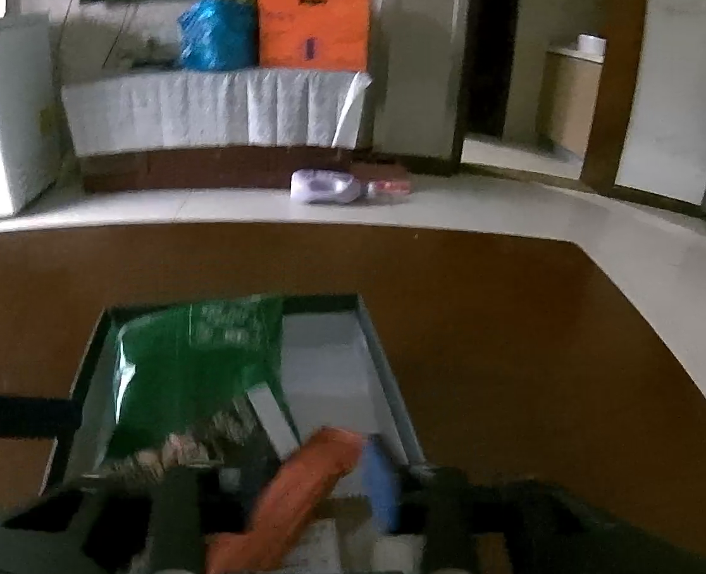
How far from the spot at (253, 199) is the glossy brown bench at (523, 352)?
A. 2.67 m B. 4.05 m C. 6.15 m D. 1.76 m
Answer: D
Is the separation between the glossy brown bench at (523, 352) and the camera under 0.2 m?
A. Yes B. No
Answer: B
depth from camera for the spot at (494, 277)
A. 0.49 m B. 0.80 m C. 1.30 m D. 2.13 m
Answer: A
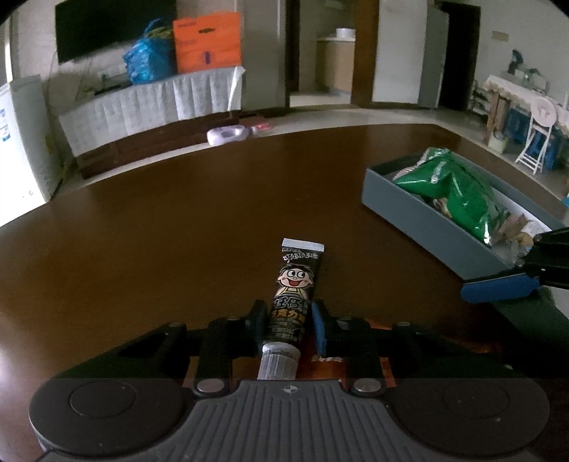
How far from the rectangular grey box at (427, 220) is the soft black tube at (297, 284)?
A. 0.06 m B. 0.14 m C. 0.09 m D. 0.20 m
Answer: B
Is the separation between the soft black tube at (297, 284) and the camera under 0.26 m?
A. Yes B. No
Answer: A
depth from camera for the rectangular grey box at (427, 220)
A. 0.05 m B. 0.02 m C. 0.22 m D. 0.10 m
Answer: C
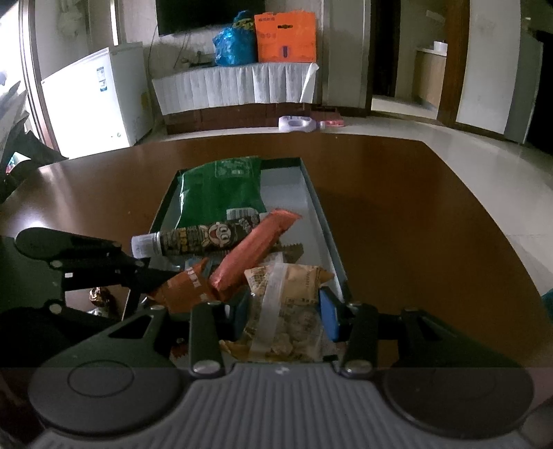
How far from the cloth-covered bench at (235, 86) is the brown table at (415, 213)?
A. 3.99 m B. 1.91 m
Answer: B
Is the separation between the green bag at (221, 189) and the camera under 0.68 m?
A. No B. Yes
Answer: B
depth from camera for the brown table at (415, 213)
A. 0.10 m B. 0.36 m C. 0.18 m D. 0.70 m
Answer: B
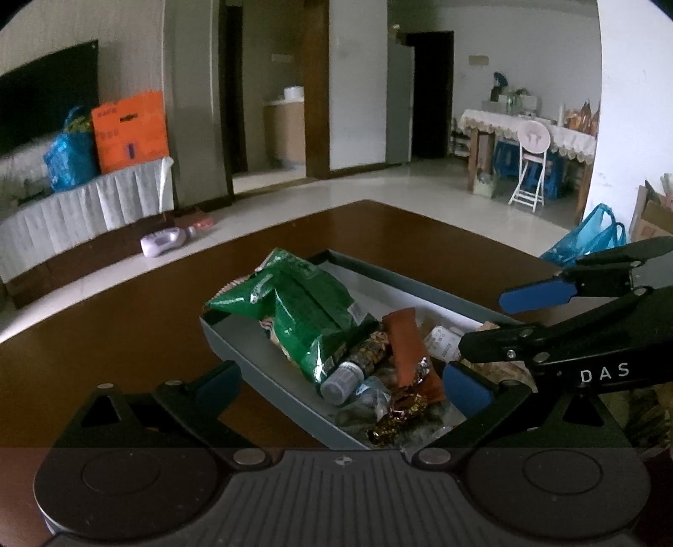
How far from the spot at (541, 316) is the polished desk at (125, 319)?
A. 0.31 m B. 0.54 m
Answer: B
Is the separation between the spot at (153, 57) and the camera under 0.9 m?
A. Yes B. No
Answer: B
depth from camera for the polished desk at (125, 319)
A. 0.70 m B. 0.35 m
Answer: B
